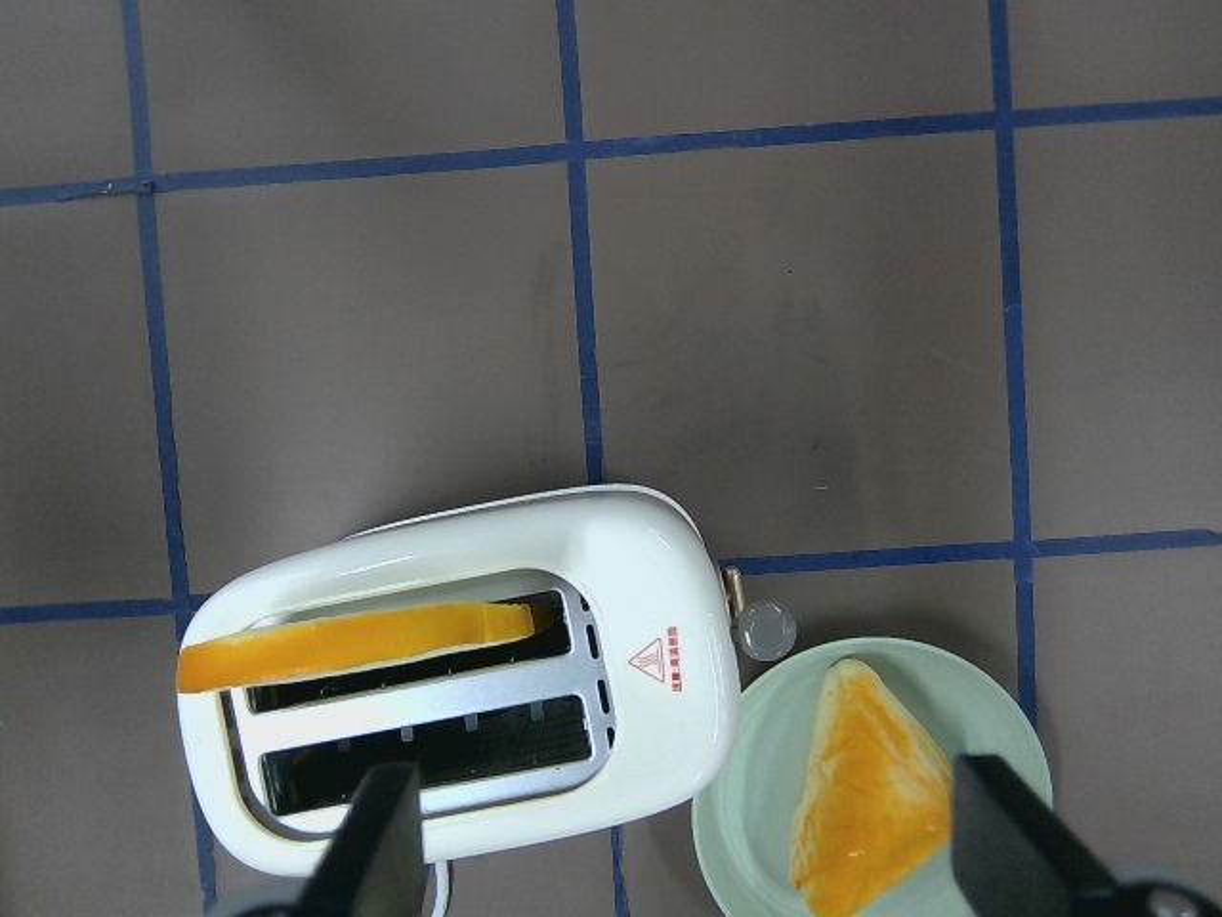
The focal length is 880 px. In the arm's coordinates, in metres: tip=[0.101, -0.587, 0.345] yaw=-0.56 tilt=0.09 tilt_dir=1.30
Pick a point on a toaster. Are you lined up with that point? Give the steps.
Toaster: at (659, 575)
Where the gripper would land: (661, 606)
Gap right in the image ≈ 0.000 m
Gap up in the image ≈ 0.012 m
Image right, in the arm's axes = (cos(yaw), sin(yaw)) = (cos(-0.56), sin(-0.56)) = (0.847, -0.531)
Image up, in the arm's axes = (-sin(yaw), cos(yaw)) = (0.531, 0.847)
Move = gap right × image right + gap up × image up = 0.000 × (0.847, -0.531) + 0.012 × (0.531, 0.847) = (0.006, 0.010) m
Target = tip + move = (0.101, -0.587) + (0.006, 0.010) = (0.107, -0.577) m
Distance to move = √(0.006² + 0.010²) = 0.012 m
Lined up (within 0.02 m)? 0.012 < 0.02, so yes
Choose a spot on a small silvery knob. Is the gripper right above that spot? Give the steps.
Small silvery knob: at (768, 627)
Where the gripper would land: (661, 606)
Gap right in the image ≈ 0.044 m
Gap up in the image ≈ -0.011 m
Image right, in the arm's axes = (cos(yaw), sin(yaw)) = (cos(-0.56), sin(-0.56)) = (0.847, -0.531)
Image up, in the arm's axes = (-sin(yaw), cos(yaw)) = (0.531, 0.847)
Move = gap right × image right + gap up × image up = 0.044 × (0.847, -0.531) + (-0.011) × (0.531, 0.847) = (0.031, -0.033) m
Target = tip + move = (0.101, -0.587) + (0.031, -0.033) = (0.132, -0.620) m
Distance to move = √(0.031² + (-0.033)²) = 0.045 m
Lined up (within 0.02 m)? 0.045 ≥ 0.02, so no
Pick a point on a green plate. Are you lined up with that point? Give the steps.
Green plate: at (755, 805)
Where the gripper would land: (661, 606)
Gap right in the image ≈ 0.056 m
Gap up in the image ≈ -0.147 m
Image right, in the arm's axes = (cos(yaw), sin(yaw)) = (cos(-0.56), sin(-0.56)) = (0.847, -0.531)
Image up, in the arm's axes = (-sin(yaw), cos(yaw)) = (0.531, 0.847)
Move = gap right × image right + gap up × image up = 0.056 × (0.847, -0.531) + (-0.147) × (0.531, 0.847) = (-0.031, -0.154) m
Target = tip + move = (0.101, -0.587) + (-0.031, -0.154) = (0.070, -0.741) m
Distance to move = √((-0.031)² + (-0.154)²) = 0.157 m
Lined up (within 0.02 m)? 0.157 ≥ 0.02, so no
